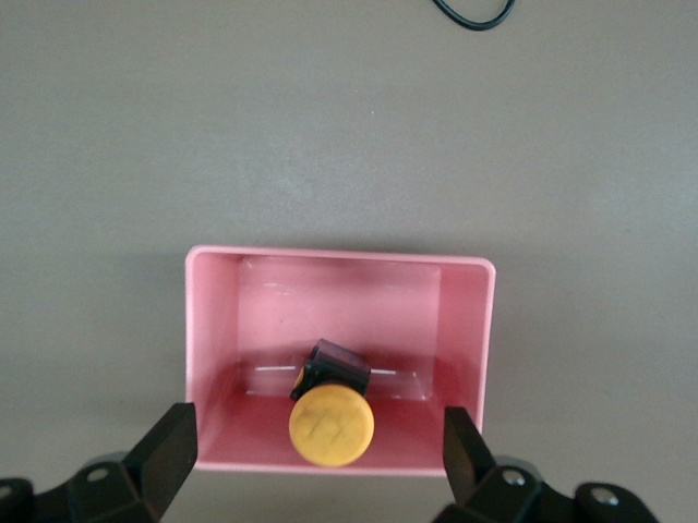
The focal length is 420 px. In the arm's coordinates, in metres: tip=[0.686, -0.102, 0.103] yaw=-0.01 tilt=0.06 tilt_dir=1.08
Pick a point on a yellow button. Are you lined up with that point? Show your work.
Yellow button: at (331, 422)
Spot straight below the gripper: (325, 385)
Offset right in the image ≈ 0.002 m
Offset up in the image ≈ -0.015 m
Image right, in the arm's axes = (cos(yaw), sin(yaw)) = (cos(-0.01), sin(-0.01)) = (1.000, -0.010)
Image up, in the arm's axes = (-sin(yaw), cos(yaw)) = (0.010, 1.000)
Move = offset right × image right + offset up × image up = 0.002 × (1.000, -0.010) + (-0.015) × (0.010, 1.000) = (0.002, -0.015) m
New position = tip + move = (0.686, -0.102) + (0.002, -0.015) = (0.688, -0.117) m
Distance to move = √(0.002² + (-0.015)²) = 0.015 m
Lined up (within 0.02 m)? 0.015 < 0.02, so yes
